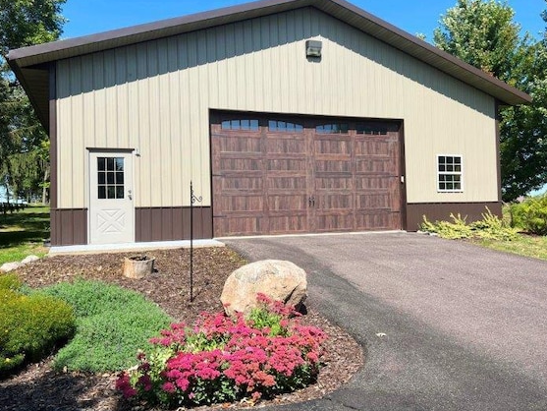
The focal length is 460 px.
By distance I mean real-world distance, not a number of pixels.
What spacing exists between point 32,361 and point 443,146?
11.4 m

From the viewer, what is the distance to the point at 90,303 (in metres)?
5.39

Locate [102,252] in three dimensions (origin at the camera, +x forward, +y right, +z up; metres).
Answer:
(8.87, -3.28, -0.89)

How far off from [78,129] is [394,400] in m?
8.49

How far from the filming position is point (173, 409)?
3.29m

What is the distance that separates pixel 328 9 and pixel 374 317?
900 centimetres

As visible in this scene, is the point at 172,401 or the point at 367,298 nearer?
the point at 172,401

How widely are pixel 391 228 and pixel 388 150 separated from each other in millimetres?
2095

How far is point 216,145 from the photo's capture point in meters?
10.8

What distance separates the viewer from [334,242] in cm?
1015

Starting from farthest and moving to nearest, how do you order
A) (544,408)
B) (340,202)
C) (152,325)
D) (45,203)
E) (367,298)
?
(45,203), (340,202), (367,298), (152,325), (544,408)

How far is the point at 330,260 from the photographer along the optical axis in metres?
8.32

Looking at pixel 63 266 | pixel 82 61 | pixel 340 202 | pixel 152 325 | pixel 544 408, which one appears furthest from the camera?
pixel 340 202

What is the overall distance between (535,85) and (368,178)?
31.3 ft

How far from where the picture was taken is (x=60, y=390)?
368cm

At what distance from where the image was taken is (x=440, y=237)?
1133 centimetres

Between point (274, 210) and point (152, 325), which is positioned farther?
point (274, 210)

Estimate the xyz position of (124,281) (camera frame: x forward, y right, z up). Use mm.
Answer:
(6667, -2151, -1096)

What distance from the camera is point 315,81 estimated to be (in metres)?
11.7

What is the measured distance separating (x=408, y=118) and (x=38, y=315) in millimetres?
10534

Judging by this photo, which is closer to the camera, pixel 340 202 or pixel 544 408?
pixel 544 408

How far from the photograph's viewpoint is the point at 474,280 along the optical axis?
7128 mm

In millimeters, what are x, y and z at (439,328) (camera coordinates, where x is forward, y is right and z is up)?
(4905, 1768, -1311)
